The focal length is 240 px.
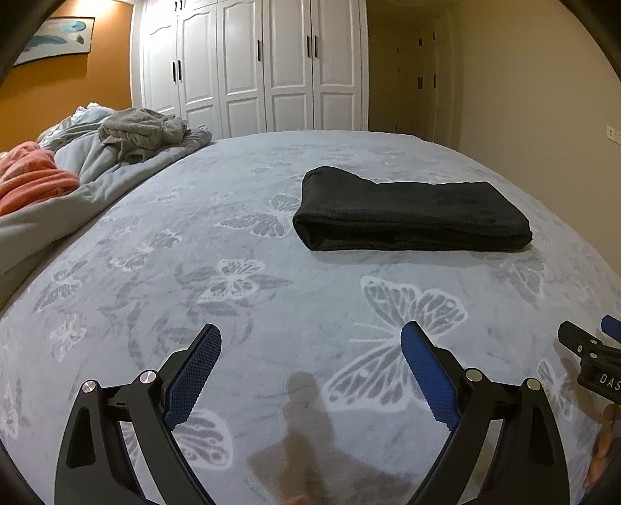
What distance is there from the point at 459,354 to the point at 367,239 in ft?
0.516

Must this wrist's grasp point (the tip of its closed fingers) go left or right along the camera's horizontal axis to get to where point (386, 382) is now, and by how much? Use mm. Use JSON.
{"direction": "right", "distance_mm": 49}

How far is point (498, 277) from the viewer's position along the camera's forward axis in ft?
0.700

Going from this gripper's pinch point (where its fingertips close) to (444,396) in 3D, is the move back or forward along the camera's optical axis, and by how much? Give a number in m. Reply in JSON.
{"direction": "back", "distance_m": 0.064}

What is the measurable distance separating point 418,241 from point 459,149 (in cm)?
288.2

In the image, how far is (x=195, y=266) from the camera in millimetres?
253

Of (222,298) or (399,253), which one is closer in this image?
(222,298)

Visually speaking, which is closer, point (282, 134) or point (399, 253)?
point (399, 253)

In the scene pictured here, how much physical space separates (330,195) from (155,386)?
29.5cm

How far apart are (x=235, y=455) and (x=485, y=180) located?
0.791 m

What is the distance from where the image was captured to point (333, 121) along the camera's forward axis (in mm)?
1863

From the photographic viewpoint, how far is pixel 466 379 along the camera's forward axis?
65 mm

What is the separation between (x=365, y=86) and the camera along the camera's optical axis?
1.652 metres

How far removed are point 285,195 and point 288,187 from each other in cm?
4.1

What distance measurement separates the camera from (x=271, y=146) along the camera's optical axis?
0.896 m

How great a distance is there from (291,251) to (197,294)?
113 millimetres

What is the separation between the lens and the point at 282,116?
72.50 inches

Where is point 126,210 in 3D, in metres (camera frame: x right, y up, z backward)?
(-0.456, 0.126, -0.453)

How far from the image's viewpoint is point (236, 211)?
37.6 centimetres

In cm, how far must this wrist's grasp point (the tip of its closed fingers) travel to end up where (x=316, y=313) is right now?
6.4

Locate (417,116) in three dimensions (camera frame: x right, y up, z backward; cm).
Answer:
(170.0, 232.6, -309.5)

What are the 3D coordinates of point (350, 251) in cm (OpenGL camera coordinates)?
(4.2, 1.1, -26.3)

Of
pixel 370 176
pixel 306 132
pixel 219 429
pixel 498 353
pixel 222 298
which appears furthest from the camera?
pixel 306 132

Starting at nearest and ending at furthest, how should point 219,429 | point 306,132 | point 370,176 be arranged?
1. point 219,429
2. point 370,176
3. point 306,132

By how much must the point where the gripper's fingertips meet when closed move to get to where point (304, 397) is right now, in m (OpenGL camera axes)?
(-0.005, -0.051, -0.004)

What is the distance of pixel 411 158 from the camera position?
26.81 inches

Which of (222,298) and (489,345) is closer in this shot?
(489,345)
